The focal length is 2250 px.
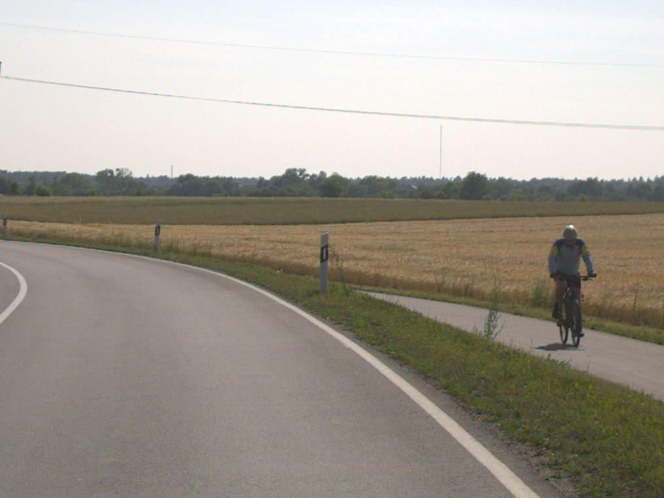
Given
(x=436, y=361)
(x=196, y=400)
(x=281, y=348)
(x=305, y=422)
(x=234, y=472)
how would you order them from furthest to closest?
1. (x=281, y=348)
2. (x=436, y=361)
3. (x=196, y=400)
4. (x=305, y=422)
5. (x=234, y=472)

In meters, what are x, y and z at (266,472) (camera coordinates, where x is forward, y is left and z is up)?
(12.91, 0.38, -1.28)

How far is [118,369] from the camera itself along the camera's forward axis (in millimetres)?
20228

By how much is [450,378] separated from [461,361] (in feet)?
4.93

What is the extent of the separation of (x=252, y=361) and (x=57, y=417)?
17.5ft

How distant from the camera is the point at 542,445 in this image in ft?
46.7

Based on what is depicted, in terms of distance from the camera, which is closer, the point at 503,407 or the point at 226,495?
the point at 226,495

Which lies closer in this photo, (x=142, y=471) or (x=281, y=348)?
(x=142, y=471)

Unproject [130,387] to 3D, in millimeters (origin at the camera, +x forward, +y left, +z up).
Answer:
(18738, 1687, -1151)

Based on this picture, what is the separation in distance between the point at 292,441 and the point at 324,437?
0.68 feet

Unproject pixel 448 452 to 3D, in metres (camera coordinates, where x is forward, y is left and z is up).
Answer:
(13.91, -0.72, -1.25)

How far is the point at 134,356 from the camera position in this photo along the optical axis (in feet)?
72.4

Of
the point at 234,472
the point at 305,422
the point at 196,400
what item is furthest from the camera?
the point at 196,400

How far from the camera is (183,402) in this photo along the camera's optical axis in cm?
1733

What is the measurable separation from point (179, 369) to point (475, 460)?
714 cm

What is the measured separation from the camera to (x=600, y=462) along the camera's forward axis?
43.6 feet

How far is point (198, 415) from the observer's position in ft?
53.2

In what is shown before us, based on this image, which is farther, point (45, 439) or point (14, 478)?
point (45, 439)

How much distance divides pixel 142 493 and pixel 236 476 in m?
0.88

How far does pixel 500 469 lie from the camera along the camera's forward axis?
42.8 ft

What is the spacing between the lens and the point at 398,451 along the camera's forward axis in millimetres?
13938

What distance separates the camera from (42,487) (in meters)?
12.1

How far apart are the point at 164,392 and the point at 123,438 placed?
3364 millimetres
